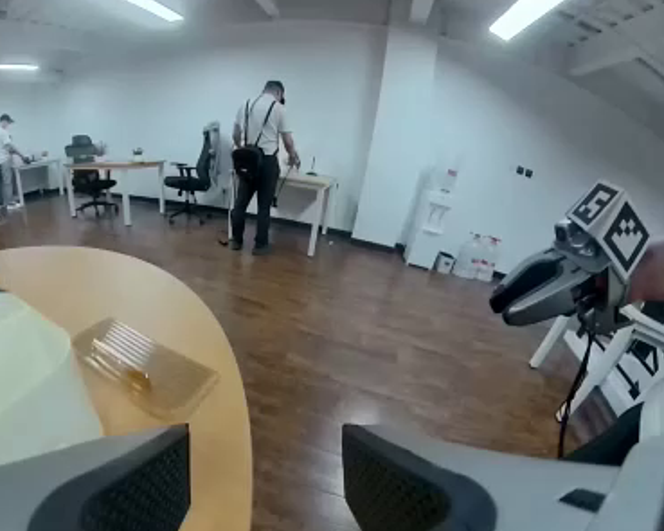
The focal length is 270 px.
Give the depth of the spot at pixel [382, 328] relative to the camera.
A: 183.3 centimetres B: 401.6 centimetres C: 271.3 centimetres
A
How far back from the lens is the spot at pixel [105, 303]?
A: 87.0 centimetres B: 34.1 centimetres C: 54.5 centimetres
B
Camera distance of the spot at pixel [175, 438]?
A: 8.0 centimetres B: 13.2 centimetres
A
Give me the depth of the spot at pixel [112, 342].
A: 119.0 centimetres B: 27.6 centimetres C: 73.1 centimetres D: 44.9 centimetres
B
Give the depth of the spot at pixel [418, 483] relative to the camera.
A: 51.3 centimetres B: 6.4 centimetres C: 12.7 centimetres D: 25.6 centimetres
B
